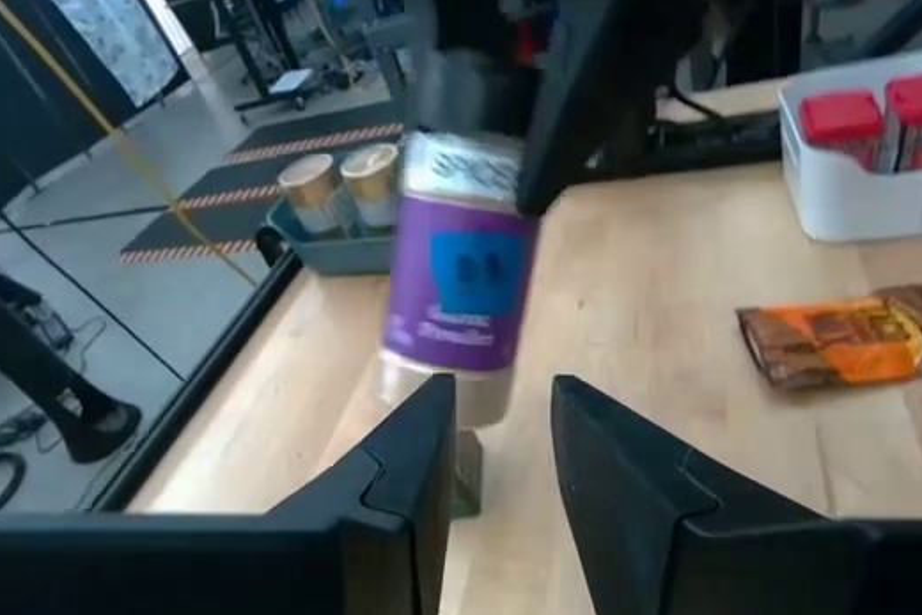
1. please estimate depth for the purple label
The depth is 6.5 inches.
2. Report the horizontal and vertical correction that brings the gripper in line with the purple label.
Translate 0.2 inches to the left and 0.6 inches up.
